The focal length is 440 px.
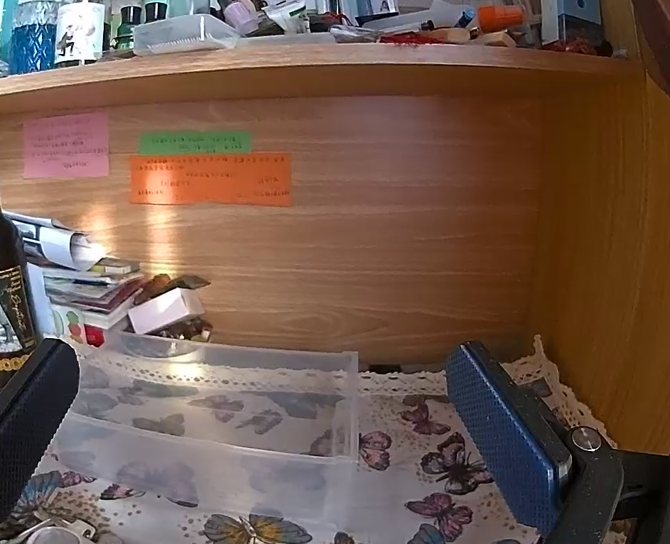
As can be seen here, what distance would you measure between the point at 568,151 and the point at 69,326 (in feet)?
1.946

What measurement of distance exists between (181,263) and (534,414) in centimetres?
51.2

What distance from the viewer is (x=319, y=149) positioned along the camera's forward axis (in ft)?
1.628

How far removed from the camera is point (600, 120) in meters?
0.346

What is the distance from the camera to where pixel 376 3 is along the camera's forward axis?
0.415 m

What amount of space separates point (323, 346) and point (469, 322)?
19.4 centimetres

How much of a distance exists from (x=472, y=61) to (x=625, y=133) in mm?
167

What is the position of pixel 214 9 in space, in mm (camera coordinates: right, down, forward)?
(-113, -261, 369)

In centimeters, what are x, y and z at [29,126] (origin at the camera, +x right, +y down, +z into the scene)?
(-41.6, -19.5, 47.2)

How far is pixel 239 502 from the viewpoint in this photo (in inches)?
11.74

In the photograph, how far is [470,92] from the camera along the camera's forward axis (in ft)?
1.435

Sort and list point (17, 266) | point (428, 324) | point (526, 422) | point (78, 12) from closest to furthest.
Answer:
point (526, 422) → point (78, 12) → point (17, 266) → point (428, 324)

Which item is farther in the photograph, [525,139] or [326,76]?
[525,139]

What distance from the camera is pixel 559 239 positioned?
45.5cm

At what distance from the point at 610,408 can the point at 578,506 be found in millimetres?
359

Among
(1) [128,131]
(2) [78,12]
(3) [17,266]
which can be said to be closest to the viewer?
(2) [78,12]

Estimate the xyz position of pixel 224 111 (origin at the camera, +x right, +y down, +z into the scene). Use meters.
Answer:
(-0.127, -0.189, 0.479)

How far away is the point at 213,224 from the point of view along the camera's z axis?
1.710ft

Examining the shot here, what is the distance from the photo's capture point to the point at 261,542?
10.80 inches

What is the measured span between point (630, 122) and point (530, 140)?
0.193 m

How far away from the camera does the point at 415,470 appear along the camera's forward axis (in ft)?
1.177

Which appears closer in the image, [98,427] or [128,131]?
[98,427]

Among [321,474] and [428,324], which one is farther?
[428,324]
